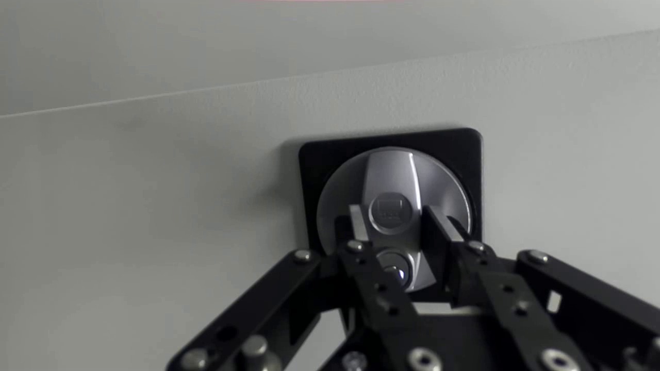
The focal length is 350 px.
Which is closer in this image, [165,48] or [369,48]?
[369,48]

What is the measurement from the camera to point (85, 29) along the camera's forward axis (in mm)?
554

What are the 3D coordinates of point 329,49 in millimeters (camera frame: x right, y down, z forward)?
(7, -173, 450)

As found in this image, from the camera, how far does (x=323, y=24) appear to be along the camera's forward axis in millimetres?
460

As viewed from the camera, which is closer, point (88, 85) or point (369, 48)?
point (369, 48)

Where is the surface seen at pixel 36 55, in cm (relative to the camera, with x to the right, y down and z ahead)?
(-46.4, -20.8, 56.9)

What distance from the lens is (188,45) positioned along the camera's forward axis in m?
0.501

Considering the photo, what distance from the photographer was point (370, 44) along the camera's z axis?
0.439 metres

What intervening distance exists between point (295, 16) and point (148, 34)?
22.7 cm

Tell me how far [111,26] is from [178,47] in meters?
0.132

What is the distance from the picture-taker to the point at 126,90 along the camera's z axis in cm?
51.0

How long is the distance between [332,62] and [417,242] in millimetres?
332

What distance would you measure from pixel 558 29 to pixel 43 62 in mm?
725

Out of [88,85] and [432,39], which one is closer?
[432,39]

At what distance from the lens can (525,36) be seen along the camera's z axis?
0.397 meters

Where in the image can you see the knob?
[390,178]

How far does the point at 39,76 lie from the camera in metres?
0.557

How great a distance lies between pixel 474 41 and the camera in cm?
41.0
